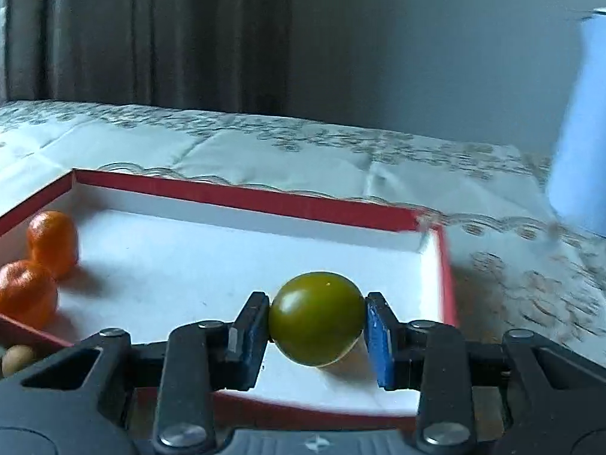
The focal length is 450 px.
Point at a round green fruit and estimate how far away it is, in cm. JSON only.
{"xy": [315, 317], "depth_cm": 12.9}
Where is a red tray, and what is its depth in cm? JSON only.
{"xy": [260, 196], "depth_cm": 34.5}
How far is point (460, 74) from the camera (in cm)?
107.0
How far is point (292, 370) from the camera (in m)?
0.226
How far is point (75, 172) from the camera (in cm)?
36.2
